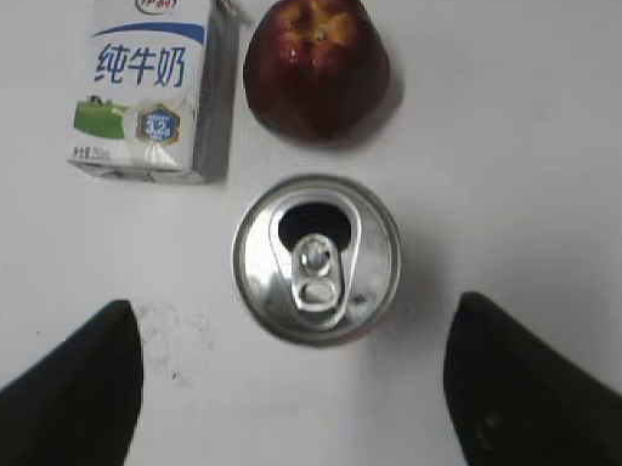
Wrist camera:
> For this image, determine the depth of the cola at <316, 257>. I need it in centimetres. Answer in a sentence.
The camera is 18 cm from the cola at <316, 257>.
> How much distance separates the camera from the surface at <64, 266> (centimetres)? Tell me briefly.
Somewhere near 33 cm.
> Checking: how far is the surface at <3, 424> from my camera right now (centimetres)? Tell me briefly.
Roughly 8 cm from the viewpoint.
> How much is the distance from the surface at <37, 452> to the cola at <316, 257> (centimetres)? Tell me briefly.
Approximately 11 cm.
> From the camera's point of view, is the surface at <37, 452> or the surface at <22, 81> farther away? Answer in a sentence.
The surface at <22, 81> is further away.
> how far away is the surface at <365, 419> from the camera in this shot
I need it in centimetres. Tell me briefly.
Maybe 32 cm.
